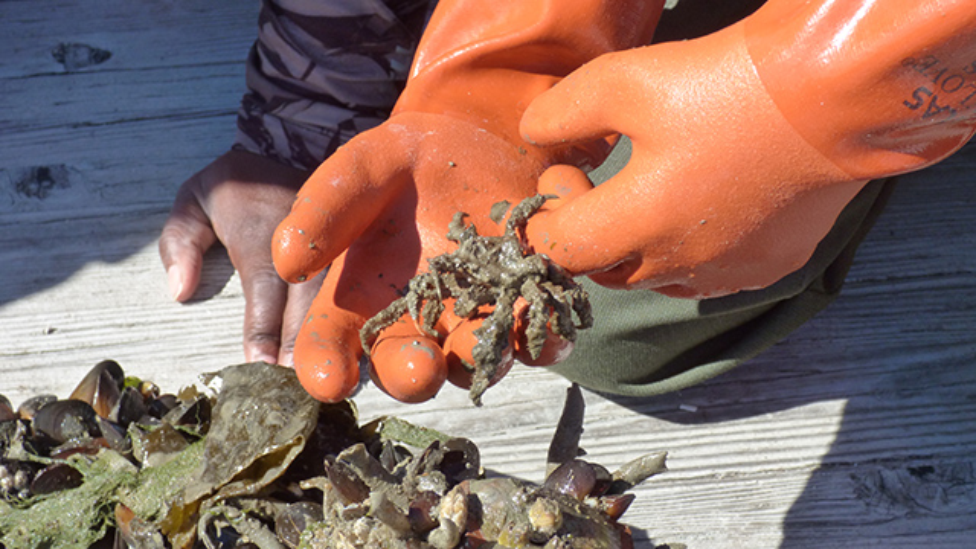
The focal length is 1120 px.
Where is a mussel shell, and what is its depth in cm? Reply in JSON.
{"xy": [67, 421], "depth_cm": 80.5}
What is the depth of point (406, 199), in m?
0.789
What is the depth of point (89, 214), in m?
1.108
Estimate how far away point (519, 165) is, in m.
0.823
